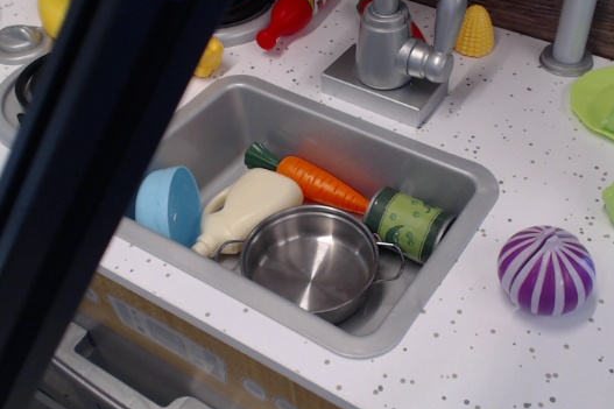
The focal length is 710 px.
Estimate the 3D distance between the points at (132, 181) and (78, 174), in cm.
1.1
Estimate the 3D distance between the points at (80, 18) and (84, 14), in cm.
0.1
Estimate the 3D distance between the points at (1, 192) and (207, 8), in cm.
5.5
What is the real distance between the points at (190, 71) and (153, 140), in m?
0.016
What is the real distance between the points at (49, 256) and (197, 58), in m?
0.049
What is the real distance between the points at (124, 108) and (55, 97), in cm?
1.1
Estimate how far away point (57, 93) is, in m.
0.123
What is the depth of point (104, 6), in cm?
11.5
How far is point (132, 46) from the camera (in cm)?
12.1
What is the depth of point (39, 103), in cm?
12.9
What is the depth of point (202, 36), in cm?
12.7
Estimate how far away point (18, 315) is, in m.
0.144
